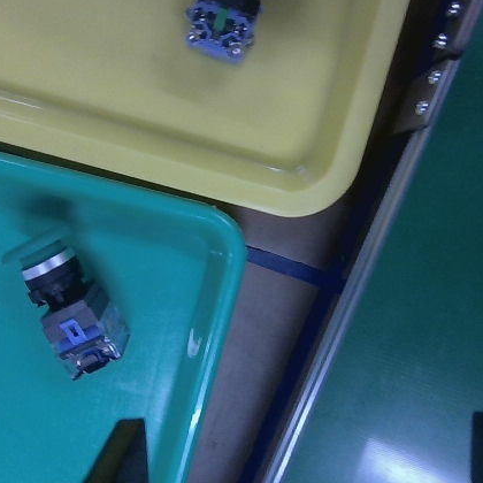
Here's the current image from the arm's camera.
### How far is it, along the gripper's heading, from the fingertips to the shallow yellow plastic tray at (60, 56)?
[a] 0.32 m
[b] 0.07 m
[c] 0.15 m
c

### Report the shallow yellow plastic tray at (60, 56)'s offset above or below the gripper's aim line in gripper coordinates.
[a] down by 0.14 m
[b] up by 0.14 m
b

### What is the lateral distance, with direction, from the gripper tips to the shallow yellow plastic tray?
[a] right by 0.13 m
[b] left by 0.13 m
b

